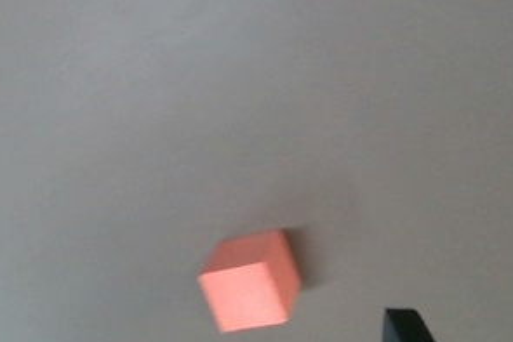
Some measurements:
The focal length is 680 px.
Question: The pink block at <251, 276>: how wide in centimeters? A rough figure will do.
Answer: 9 centimeters

